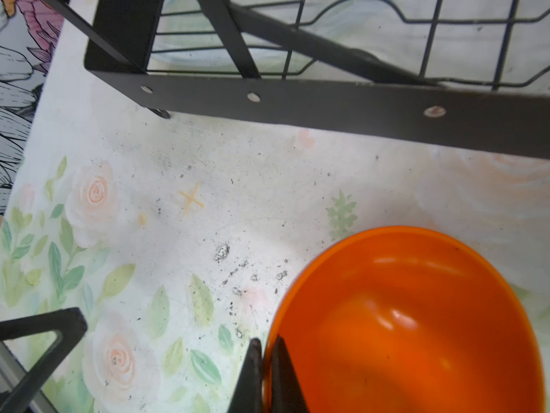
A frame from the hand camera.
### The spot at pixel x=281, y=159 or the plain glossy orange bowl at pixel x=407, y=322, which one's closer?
The plain glossy orange bowl at pixel x=407, y=322, I think.

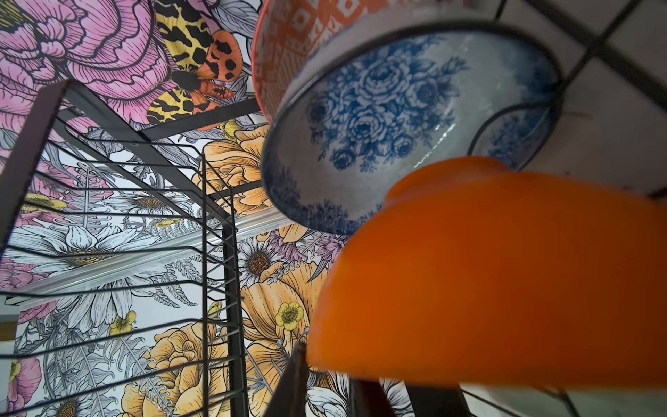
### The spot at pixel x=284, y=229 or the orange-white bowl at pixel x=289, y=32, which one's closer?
The orange-white bowl at pixel x=289, y=32, I think.

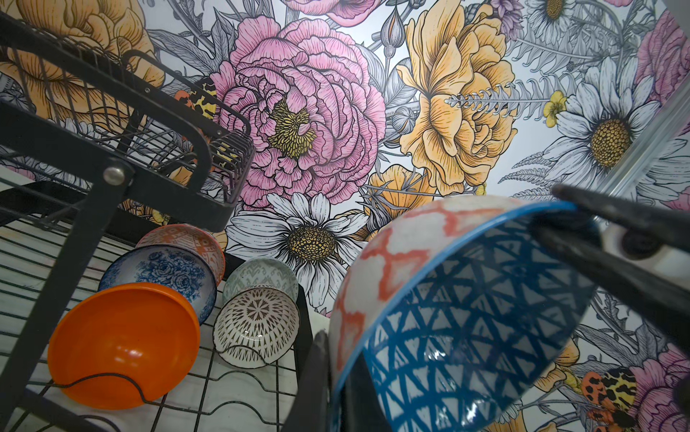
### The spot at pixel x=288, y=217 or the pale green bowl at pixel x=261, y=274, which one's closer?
The pale green bowl at pixel x=261, y=274, I think.

